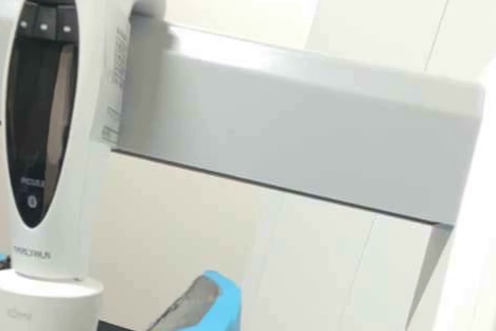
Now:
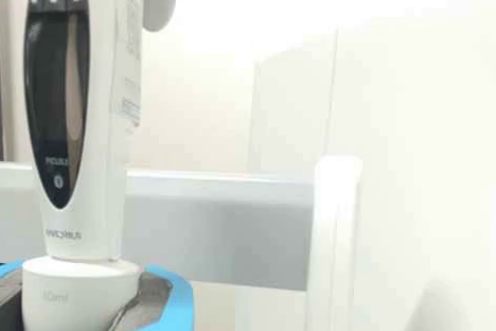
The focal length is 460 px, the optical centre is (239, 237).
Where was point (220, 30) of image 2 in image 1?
out of view
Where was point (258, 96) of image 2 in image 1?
[323, 15]
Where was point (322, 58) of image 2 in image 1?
out of view
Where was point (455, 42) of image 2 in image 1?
out of view
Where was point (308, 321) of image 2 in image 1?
[456, 264]
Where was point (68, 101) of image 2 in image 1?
moved
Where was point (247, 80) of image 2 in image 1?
[270, 18]
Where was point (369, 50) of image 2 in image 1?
out of view
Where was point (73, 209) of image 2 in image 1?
moved
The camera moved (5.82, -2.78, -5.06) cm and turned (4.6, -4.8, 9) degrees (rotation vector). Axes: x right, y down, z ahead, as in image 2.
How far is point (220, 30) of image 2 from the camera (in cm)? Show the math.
Match in image 1: out of view, so can't triangulate
Depth by eye ≈ 95.6 cm
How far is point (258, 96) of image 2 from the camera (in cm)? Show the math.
Match in image 1: (323, 15)
Lens distortion: small
Without the rotation = (323, 15) rotated by (-4.6, 4.8, -9) degrees = (327, 43)
Shift in x = 327 - 258 = 69 px
Pixels from centre = 327 - 239 = 88 px
Depth = (focal length * move right - pixels from centre * move ahead) / shift = (460 * 5.82 - 88 * (-5.06)) / 69 = (2677.2 - (-445.28)) / 69 = 3122.48 / 69 = 45.3 cm
